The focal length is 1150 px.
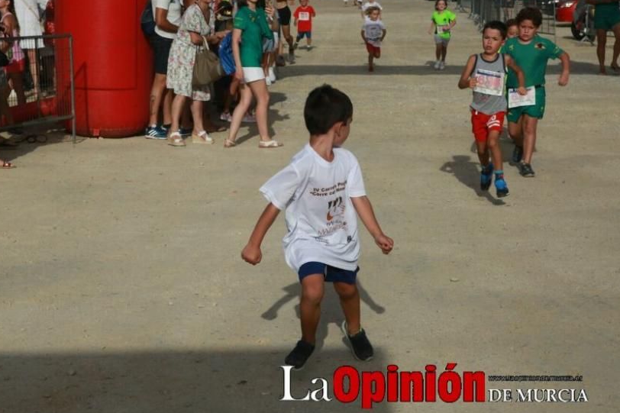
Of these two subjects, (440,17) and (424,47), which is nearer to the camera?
(440,17)

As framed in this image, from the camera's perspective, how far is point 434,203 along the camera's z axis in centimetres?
896

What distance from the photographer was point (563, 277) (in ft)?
22.5

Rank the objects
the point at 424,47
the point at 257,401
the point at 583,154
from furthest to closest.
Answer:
the point at 424,47
the point at 583,154
the point at 257,401

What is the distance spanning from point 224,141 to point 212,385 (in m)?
6.90

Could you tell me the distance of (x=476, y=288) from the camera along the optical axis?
6.63 metres

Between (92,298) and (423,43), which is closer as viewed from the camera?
(92,298)

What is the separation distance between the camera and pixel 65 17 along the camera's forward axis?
11.8m

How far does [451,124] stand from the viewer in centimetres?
1292

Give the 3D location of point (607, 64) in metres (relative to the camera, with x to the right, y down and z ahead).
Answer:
(5.08, -2.42, 19.50)

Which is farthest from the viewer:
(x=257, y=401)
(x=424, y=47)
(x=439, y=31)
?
(x=424, y=47)

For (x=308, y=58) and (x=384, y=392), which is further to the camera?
(x=308, y=58)

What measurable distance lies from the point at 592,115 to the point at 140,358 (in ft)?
29.8

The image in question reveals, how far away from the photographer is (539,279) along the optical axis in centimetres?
681

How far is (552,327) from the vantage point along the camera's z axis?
5.88 meters

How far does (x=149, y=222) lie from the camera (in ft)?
27.1

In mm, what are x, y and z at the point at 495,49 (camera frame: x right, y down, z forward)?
(1453, -1234, 8974)

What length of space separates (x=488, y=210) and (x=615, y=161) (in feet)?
8.03

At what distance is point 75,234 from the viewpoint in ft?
26.0

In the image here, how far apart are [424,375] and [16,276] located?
2869mm

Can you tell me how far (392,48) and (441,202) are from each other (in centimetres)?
1572

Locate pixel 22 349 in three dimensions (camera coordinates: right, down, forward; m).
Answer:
(-1.41, 0.70, 5.64)

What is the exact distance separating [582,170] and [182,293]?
4.90 metres
